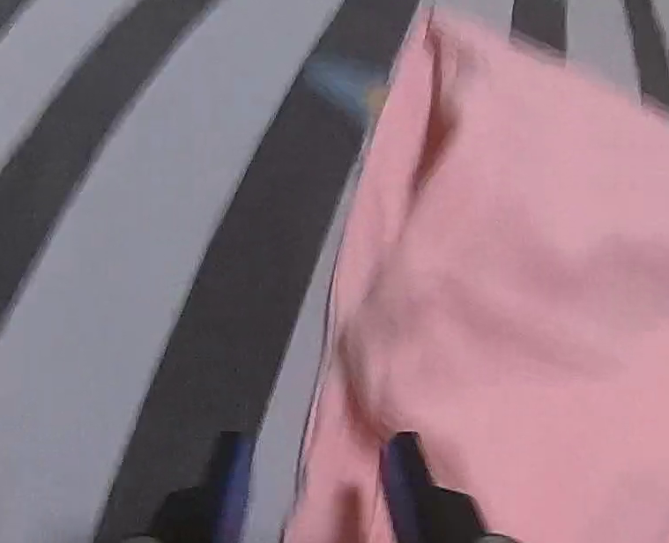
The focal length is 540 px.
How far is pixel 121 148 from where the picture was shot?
0.617 ft

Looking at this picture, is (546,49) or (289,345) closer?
(289,345)

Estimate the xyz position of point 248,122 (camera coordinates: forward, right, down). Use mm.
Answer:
(205, -34, -59)

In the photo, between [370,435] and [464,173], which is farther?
[464,173]

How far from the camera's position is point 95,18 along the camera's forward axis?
22.1 cm

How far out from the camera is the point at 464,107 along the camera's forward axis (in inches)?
8.54

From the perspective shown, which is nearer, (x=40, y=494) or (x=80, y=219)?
(x=40, y=494)

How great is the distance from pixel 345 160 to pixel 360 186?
1.4 centimetres

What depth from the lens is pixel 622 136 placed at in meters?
0.242

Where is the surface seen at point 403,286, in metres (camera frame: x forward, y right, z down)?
(0.177, 0.023, 0.005)

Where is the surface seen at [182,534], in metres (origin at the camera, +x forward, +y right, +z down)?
(0.082, -0.026, 0.045)

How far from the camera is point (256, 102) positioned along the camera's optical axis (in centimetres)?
21.1

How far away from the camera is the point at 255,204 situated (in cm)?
18.8

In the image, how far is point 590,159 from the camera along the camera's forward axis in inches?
8.87

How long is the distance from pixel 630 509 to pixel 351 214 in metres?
0.149

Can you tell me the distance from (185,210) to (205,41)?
9.4 cm

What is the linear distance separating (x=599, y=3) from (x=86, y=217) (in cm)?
39.9

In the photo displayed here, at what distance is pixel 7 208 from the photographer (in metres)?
0.168

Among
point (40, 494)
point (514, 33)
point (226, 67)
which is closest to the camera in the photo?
point (40, 494)

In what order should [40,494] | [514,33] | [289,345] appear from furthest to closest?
[514,33] → [289,345] → [40,494]

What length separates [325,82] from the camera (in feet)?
0.738

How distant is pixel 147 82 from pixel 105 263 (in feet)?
0.283

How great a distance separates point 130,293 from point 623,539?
19.0 centimetres
